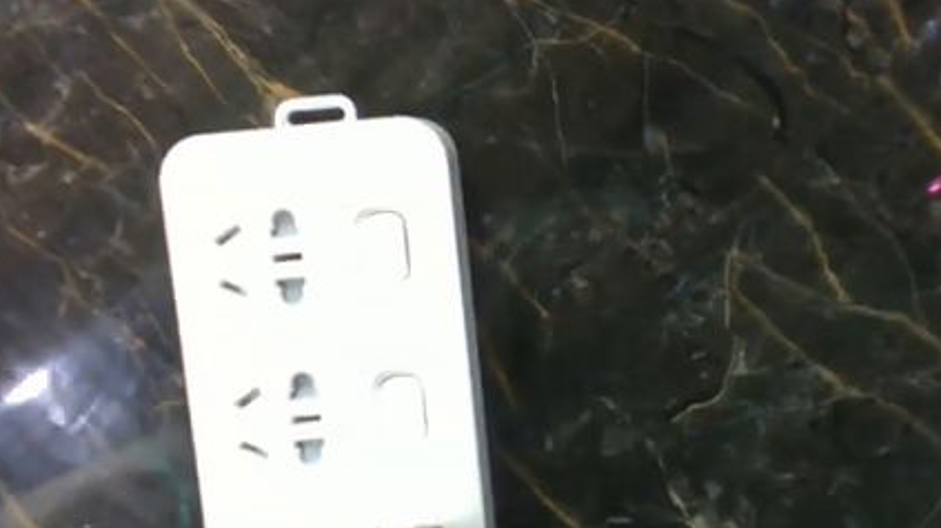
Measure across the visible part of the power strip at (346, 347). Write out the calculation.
True span ≈ 7.2 cm
Endpoints: (186, 369), (474, 331)
Span in the image = √((474 − 186)² + (369 − 331)²) = 290 px
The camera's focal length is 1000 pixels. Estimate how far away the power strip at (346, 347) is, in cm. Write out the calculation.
Depth = focal length × true span ÷ span in the image = 1000 × 7.2 ÷ 290 = 24.8 cm
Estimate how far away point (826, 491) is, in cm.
27.8
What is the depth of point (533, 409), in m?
0.28
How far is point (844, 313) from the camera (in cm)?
27.3
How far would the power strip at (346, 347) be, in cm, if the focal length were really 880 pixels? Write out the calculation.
Depth = focal length × true span ÷ span in the image = 880 × 7.2 ÷ 290 = 21.8 cm
